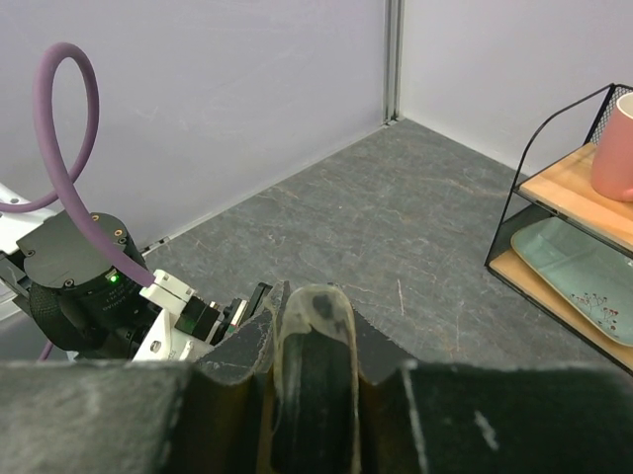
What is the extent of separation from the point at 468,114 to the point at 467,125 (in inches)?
1.06

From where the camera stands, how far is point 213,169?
80.1cm

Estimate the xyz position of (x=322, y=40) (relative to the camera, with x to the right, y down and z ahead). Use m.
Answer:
(0.017, -0.406, 0.790)

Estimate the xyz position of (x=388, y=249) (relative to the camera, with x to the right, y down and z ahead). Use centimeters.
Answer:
(12.5, 1.9, 66.1)

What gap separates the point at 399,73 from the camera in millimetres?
931

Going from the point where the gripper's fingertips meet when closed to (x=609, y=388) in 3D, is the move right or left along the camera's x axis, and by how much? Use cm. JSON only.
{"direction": "right", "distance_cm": 2.7}

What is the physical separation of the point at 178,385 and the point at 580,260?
66.7 cm

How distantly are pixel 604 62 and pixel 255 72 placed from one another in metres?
0.580

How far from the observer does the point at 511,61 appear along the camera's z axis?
27.53 inches

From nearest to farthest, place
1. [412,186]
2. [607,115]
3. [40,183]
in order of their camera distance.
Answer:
[607,115], [40,183], [412,186]

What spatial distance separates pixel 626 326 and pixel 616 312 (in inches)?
0.87

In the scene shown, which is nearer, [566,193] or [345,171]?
[566,193]

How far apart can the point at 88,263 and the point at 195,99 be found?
1.811 feet

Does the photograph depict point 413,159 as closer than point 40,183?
No

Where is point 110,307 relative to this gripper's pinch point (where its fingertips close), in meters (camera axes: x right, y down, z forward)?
(-0.125, 0.022, 0.089)

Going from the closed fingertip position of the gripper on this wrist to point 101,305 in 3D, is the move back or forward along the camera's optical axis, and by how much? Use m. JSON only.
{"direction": "forward", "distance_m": 0.086}

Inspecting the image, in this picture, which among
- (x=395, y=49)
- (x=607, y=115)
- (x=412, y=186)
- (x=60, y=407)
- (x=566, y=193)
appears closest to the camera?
(x=60, y=407)

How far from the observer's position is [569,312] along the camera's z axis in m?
0.524

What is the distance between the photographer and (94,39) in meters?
0.562

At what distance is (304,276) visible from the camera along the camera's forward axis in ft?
2.101

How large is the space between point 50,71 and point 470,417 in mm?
211

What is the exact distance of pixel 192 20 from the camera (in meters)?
0.625

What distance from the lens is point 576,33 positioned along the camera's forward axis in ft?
1.965

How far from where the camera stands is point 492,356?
1.666ft

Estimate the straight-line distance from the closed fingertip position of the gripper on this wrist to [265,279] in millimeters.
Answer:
502

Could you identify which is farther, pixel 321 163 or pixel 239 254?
pixel 321 163

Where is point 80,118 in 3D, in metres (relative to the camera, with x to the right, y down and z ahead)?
(-0.370, -0.190, 0.606)
